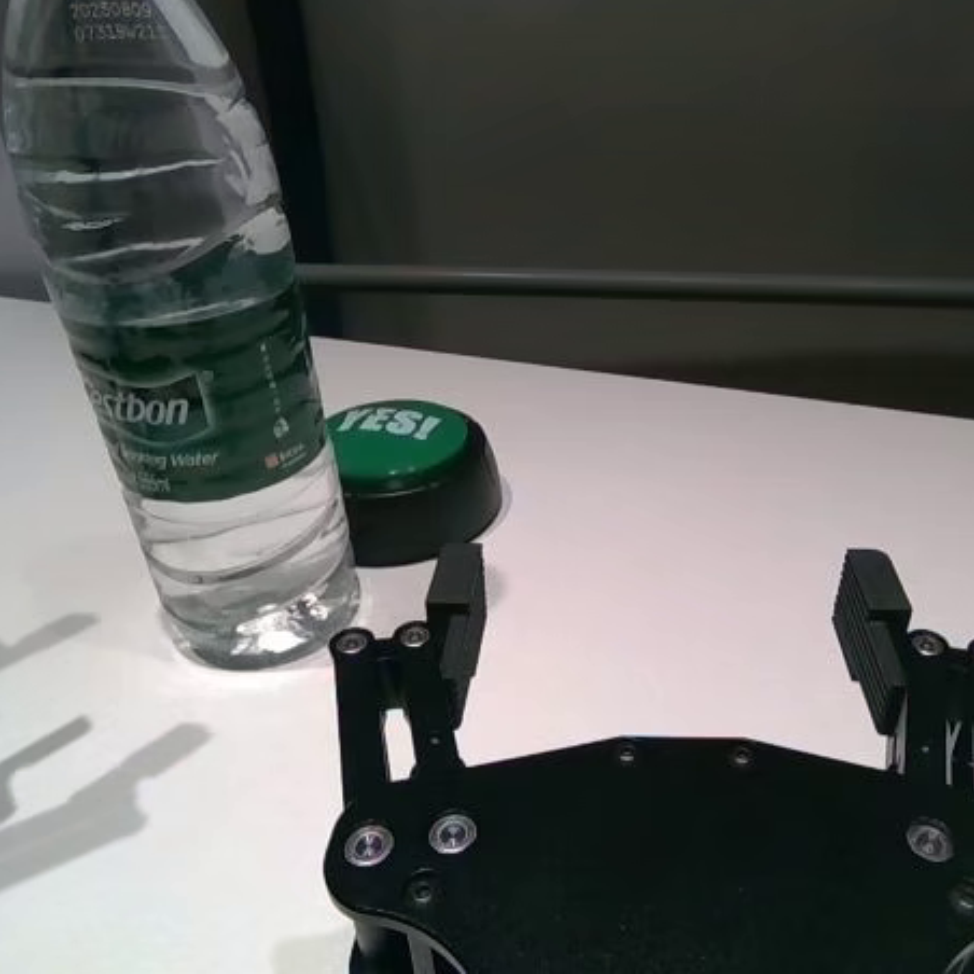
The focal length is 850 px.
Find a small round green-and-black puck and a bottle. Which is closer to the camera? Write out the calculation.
Small round green-and-black puck: pixel (416, 462), depth ~ 32.4 cm
Bottle: pixel (149, 192), depth ~ 19.4 cm
Compare the depths: 19.4 < 32.4
Closer to the camera: bottle
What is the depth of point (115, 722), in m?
0.26
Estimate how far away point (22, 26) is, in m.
0.18
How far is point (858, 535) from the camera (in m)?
0.34
